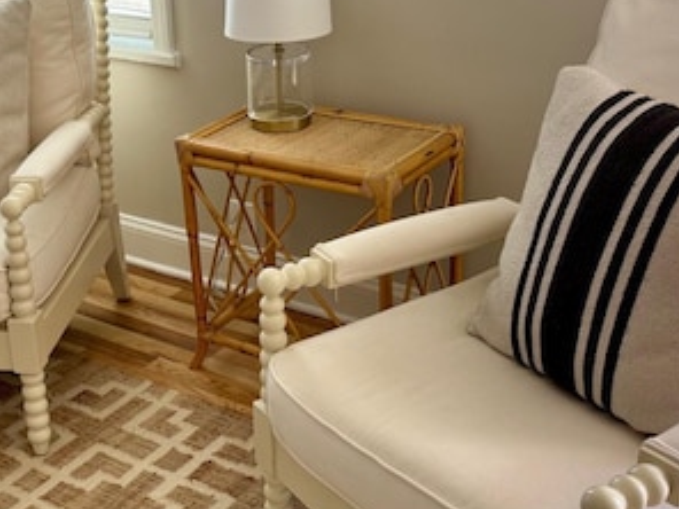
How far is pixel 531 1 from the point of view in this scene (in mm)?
2310

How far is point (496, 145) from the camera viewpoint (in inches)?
96.8

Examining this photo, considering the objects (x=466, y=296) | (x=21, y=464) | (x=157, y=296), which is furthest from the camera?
(x=157, y=296)

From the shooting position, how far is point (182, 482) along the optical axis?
224 centimetres

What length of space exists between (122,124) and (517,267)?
164 cm

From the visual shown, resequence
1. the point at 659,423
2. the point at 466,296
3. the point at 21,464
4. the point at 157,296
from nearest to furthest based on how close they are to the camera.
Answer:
the point at 659,423
the point at 466,296
the point at 21,464
the point at 157,296

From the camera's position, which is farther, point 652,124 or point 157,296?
point 157,296

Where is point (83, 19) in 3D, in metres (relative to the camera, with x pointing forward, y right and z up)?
(2.48, -0.59, 0.54)

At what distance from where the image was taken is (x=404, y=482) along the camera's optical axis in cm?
152

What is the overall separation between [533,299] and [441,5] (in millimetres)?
960

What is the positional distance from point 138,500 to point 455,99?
1.10 m

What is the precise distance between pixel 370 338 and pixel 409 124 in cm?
80

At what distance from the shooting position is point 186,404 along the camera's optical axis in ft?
8.23

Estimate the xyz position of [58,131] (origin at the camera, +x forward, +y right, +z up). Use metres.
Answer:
(2.41, -0.63, 0.27)

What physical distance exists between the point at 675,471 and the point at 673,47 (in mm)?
769

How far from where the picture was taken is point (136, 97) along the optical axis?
299cm

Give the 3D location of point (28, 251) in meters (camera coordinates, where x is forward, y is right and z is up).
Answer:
(2.23, -0.64, 0.01)

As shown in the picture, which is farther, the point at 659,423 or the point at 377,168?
the point at 377,168

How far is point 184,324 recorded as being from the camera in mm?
2857

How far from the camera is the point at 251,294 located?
2787 mm

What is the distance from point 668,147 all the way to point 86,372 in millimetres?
1566

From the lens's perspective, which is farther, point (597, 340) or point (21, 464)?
point (21, 464)

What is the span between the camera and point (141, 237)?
3161mm
